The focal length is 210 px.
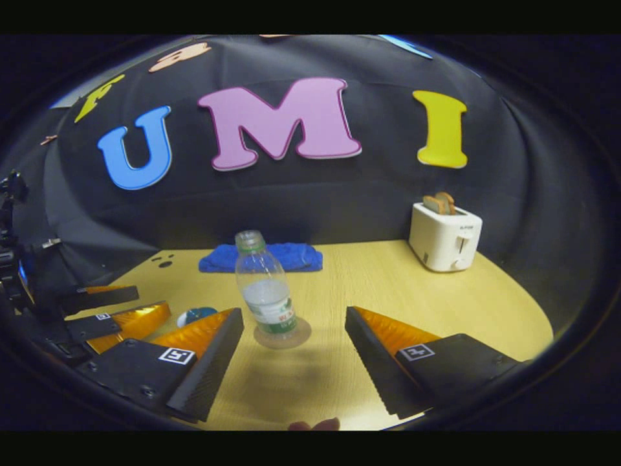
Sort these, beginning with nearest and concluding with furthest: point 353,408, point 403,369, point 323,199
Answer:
point 403,369, point 353,408, point 323,199

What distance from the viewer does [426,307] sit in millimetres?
380

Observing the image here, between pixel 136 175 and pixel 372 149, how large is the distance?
77.6cm

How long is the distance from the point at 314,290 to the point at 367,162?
43.1 cm

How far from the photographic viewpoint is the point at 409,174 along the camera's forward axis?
59.6 centimetres

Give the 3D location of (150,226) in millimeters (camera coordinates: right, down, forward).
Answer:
(-605, -45, 648)

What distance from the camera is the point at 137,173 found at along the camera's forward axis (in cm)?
53.3

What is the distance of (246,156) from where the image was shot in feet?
1.84

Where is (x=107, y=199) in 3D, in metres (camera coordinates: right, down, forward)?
(-0.779, -0.182, 0.534)

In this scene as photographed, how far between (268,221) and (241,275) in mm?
428

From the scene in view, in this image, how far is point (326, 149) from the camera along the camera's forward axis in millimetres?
561

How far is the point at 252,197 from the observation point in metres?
0.63

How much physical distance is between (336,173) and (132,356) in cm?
62.1

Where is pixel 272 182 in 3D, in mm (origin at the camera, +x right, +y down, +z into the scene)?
(-107, -170, 608)

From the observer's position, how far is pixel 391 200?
637 millimetres

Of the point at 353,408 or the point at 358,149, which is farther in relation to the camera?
the point at 358,149

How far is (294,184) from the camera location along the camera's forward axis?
61.1 cm

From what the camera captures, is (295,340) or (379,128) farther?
(379,128)

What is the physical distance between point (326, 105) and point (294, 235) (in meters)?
0.47

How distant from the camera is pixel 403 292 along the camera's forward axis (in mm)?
446

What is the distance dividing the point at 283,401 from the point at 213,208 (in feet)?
2.06

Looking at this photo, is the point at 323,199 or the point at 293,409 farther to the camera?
the point at 323,199

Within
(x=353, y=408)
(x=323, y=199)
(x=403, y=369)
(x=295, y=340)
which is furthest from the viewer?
(x=323, y=199)
